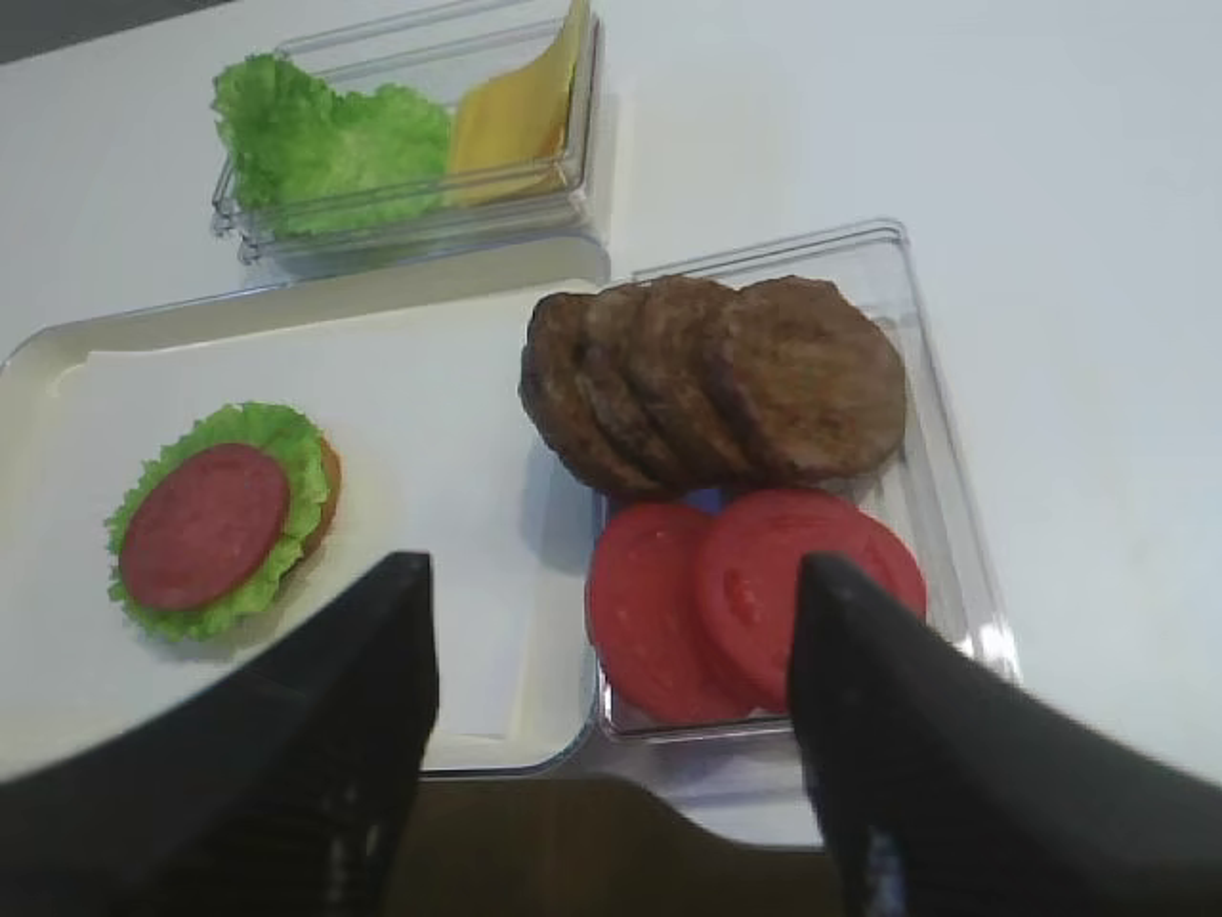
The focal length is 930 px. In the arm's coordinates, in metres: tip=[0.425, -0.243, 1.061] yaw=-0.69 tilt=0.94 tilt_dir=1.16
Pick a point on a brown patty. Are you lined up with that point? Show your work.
Brown patty: at (804, 381)
Spot straight below the gripper: (855, 828)
Offset right in the image ≈ 0.004 m
Offset up in the image ≈ 0.157 m
Image right, in the arm's axes = (cos(yaw), sin(yaw)) = (cos(-0.69), sin(-0.69)) = (0.771, -0.637)
Image up, in the arm's axes = (-sin(yaw), cos(yaw)) = (0.637, 0.771)
Move = offset right × image right + offset up × image up = 0.004 × (0.771, -0.637) + 0.157 × (0.637, 0.771) = (0.103, 0.118) m
Target = tip + move = (0.425, -0.243) + (0.103, 0.118) = (0.528, -0.125) m
Distance to move = √(0.103² + 0.118²) = 0.157 m
Lined up (within 0.02 m)? 0.157 ≥ 0.02, so no
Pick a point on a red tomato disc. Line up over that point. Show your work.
Red tomato disc: at (638, 591)
Spot straight below the gripper: (855, 828)
Offset right in the image ≈ -0.060 m
Offset up in the image ≈ 0.074 m
Image right, in the arm's axes = (cos(yaw), sin(yaw)) = (cos(-0.69), sin(-0.69)) = (0.771, -0.637)
Image up, in the arm's axes = (-sin(yaw), cos(yaw)) = (0.637, 0.771)
Move = offset right × image right + offset up × image up = -0.060 × (0.771, -0.637) + 0.074 × (0.637, 0.771) = (0.001, 0.095) m
Target = tip + move = (0.425, -0.243) + (0.001, 0.095) = (0.426, -0.148) m
Distance to move = √(0.001² + 0.095²) = 0.095 m
Lined up already (within 0.02 m)? 0.095 ≥ 0.02, so no
